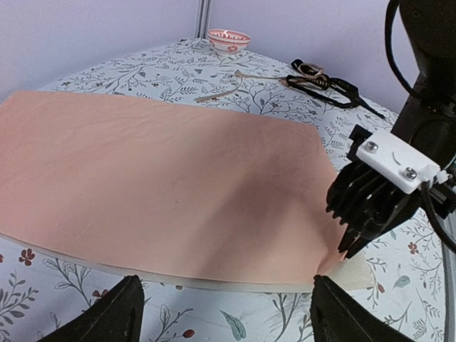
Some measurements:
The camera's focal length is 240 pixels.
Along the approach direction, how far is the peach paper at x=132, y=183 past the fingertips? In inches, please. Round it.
approximately 5 inches

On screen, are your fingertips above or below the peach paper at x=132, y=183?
below

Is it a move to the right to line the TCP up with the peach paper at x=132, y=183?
no

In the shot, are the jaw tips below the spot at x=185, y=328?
no

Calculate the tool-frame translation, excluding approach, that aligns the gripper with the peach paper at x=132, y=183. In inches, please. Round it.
left by 4 inches / down by 1 inch

